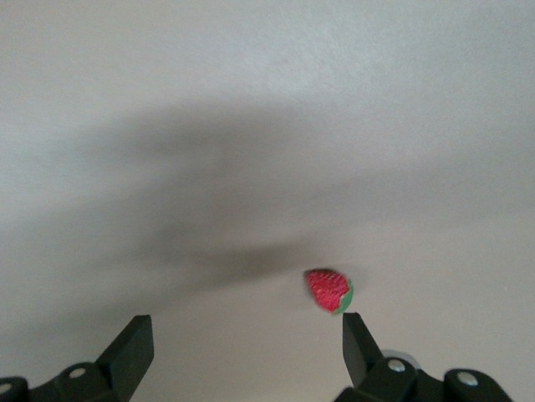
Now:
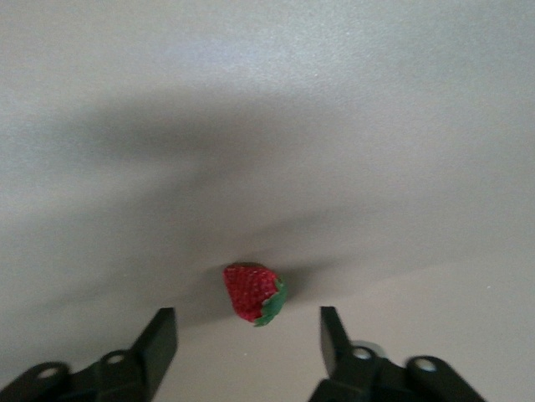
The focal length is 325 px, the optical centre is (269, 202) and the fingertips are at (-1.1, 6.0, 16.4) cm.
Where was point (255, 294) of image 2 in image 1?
[334, 292]
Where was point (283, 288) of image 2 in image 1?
[352, 287]
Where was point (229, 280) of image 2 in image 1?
[313, 281]
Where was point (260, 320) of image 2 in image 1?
[337, 310]
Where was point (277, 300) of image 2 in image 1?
[349, 296]
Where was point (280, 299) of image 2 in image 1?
[351, 295]
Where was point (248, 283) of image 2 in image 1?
[328, 284]
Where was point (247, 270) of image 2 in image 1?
[325, 275]
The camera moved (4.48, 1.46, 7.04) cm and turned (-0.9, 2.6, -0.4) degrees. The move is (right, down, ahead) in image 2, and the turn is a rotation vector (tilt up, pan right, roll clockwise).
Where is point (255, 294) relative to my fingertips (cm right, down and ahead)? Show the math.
Same point in image 1: (334, 292)
Lens distortion: small
Without the rotation = (334, 292) rotated by (0.9, -2.6, 0.4) degrees = (318, 286)
Parallax in x = 318 − 255 = 63 px
Pixels from centre = 318 − 269 = 49 px
Depth = (focal length × move right − pixels from centre × move ahead) / parallax = (325 × 4.48 − 49 × 7.04) / 63 = (1456 − 344.96) / 63 = 1111.04 / 63 = 17.6 cm
Right of the camera = (x − centre x) × depth / focal length = (255 − 269) × 17.6 / 325 = -0.8 cm
Down from the camera = (y − centre y) × depth / focal length = (294 − 202) × 17.6 / 325 = 5.0 cm
From the fingertips = (right, down, depth) − fingertips = (-0.8, 5.0, 17.6) − (-1.1, 6.0, 16.4) = (0.3, -1.0, 1.2) cm
Between the fingers? no
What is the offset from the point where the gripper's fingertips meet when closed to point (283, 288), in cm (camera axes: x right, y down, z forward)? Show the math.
Same point in image 1: (352, 287)
Lens distortion: small
Without the rotation = (352, 287) rotated by (0.9, -2.6, 0.4) degrees = (336, 281)
Parallax in x = 336 − 283 = 53 px
Pixels from centre = 336 − 269 = 67 px
Depth = (focal length × move right − pixels from centre × move ahead) / parallax = (325 × 4.48 − 67 × 7.04) / 53 = (1456 − 471.68) / 53 = 984.32 / 53 = 18.6 cm
Right of the camera = (x − centre x) × depth / focal length = (283 − 269) × 18.6 / 325 = 0.8 cm
Down from the camera = (y − centre y) × depth / focal length = (288 − 202) × 18.6 / 325 = 4.9 cm
From the fingertips = (right, down, depth) − fingertips = (0.8, 4.9, 18.6) − (-1.1, 6.0, 16.4) = (1.9, -1.1, 2.2) cm
Between the fingers? no
